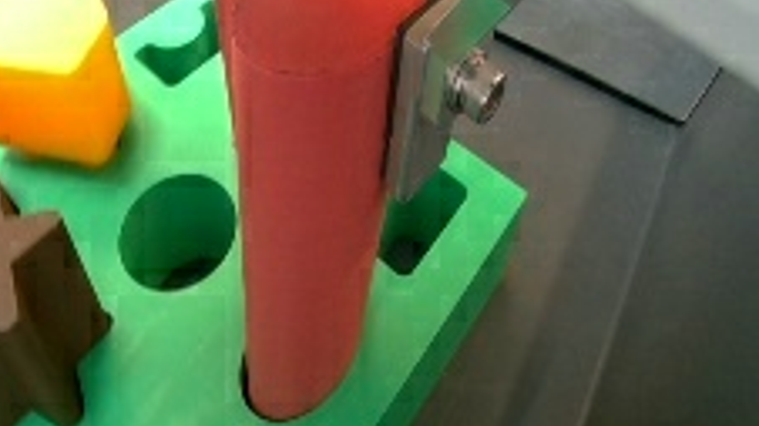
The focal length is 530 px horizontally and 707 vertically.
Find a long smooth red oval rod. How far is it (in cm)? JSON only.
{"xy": [314, 45], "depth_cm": 10.9}
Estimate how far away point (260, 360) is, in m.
0.176
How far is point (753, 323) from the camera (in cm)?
17.0
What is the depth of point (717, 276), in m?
0.204
